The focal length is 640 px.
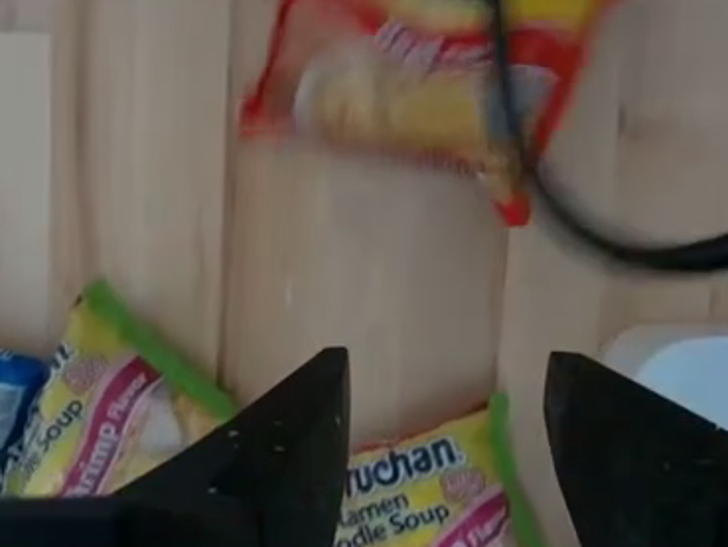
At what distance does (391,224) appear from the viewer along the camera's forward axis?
1.026 ft

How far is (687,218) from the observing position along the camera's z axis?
29.5 cm

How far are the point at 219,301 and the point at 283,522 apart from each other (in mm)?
269

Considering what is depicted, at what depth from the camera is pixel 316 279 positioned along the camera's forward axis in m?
0.32

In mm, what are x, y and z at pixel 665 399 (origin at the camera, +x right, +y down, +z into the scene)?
(41, 17, 84)

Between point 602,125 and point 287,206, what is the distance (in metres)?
0.16

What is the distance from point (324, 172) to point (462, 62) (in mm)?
84

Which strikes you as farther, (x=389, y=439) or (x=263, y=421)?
(x=389, y=439)

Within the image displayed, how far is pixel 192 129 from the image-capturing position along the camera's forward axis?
1.058 feet

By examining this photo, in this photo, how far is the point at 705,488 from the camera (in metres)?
0.06

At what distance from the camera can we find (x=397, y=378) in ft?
1.04

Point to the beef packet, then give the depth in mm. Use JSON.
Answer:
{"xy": [423, 38], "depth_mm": 299}

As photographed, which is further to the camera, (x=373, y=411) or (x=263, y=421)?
(x=373, y=411)

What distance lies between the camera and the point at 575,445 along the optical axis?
0.09 m

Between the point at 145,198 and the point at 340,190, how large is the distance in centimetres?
10.0

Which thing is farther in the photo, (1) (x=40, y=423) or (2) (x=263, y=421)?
(1) (x=40, y=423)

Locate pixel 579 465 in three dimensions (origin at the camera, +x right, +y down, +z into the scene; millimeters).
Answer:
(31, 27, 89)

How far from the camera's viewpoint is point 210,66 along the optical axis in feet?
1.05
